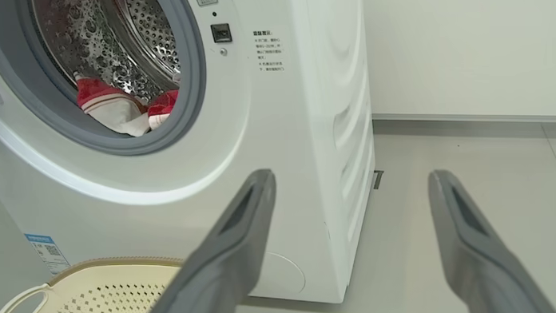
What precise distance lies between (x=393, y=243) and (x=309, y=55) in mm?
485

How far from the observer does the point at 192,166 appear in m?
0.59

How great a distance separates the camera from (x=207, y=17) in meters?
0.48

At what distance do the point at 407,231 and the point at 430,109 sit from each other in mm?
405

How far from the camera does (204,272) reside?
0.08 meters

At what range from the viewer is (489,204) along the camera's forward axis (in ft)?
2.75

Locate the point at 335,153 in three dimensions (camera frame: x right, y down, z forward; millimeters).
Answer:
(84, -6, 574)

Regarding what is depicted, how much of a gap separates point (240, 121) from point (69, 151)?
0.31 m

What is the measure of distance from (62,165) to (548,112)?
1089 millimetres

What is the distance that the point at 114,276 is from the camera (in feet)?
2.24

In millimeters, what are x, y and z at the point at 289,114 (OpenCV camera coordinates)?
(14, -52, 485)

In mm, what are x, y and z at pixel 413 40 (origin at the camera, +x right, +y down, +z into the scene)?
(337, -295, 969)

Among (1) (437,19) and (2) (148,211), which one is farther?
(1) (437,19)

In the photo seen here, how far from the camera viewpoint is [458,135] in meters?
1.13

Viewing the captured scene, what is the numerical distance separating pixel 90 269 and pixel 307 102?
45.7 cm

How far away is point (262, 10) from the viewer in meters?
0.43

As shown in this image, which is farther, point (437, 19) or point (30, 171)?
point (437, 19)

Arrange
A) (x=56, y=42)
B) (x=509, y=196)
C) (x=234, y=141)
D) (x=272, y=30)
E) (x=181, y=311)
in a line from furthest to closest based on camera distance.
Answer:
(x=509, y=196)
(x=56, y=42)
(x=234, y=141)
(x=272, y=30)
(x=181, y=311)

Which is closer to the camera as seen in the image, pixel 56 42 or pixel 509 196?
pixel 56 42

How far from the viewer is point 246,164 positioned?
54.2cm

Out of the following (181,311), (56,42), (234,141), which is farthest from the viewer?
(56,42)

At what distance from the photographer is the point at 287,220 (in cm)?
57.8

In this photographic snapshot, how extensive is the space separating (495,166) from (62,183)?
941mm
